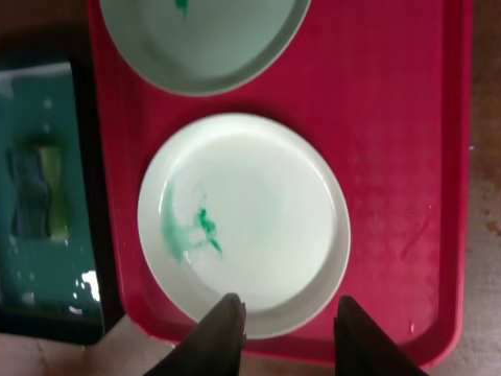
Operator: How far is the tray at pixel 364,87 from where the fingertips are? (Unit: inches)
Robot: 8.1 inches
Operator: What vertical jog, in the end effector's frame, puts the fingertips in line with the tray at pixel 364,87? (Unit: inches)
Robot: 1.3 inches up
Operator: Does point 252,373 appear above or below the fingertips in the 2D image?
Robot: below
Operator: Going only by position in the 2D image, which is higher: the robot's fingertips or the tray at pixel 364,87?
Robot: the tray at pixel 364,87
